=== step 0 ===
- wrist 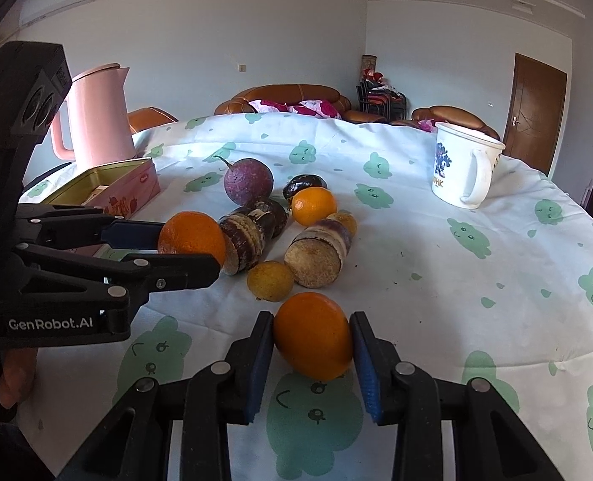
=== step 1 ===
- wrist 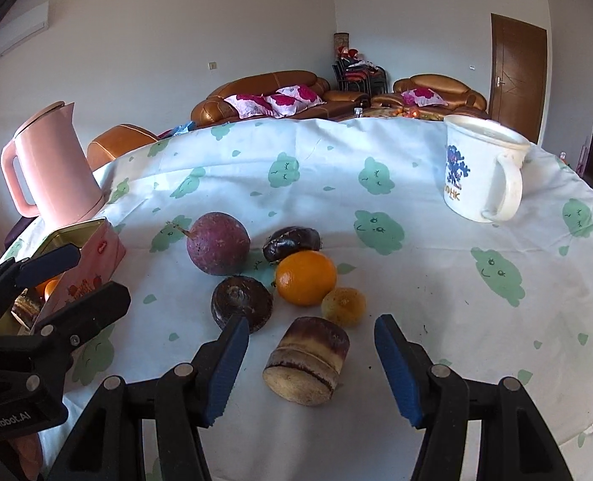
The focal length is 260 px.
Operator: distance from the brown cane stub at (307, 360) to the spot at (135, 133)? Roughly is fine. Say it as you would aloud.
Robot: one thousand five hundred twenty-one millimetres
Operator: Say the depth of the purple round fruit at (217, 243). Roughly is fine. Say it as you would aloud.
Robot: one hundred seventy-nine millimetres
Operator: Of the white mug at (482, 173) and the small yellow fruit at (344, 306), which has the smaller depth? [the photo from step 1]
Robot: the small yellow fruit
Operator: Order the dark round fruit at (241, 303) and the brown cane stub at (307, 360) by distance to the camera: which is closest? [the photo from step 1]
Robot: the brown cane stub
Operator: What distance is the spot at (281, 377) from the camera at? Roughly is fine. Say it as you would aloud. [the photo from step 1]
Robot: one hundred ten millimetres
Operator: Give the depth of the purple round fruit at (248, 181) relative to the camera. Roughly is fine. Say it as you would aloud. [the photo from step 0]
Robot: two hundred thirty-nine millimetres
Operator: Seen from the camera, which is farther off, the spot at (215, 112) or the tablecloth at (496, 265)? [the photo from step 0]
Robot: the spot at (215, 112)
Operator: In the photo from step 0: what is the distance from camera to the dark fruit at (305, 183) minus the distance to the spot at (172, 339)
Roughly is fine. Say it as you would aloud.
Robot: one hundred eight millimetres
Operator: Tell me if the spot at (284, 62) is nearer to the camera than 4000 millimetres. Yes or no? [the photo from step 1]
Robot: yes
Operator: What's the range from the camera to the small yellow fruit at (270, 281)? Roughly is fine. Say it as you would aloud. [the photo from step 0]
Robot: one hundred fifty millimetres
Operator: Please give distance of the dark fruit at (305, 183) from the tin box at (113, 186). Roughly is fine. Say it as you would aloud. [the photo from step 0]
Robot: two hundred seven millimetres
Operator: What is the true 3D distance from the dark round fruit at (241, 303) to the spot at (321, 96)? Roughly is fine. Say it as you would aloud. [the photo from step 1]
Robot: three thousand four hundred ninety-four millimetres
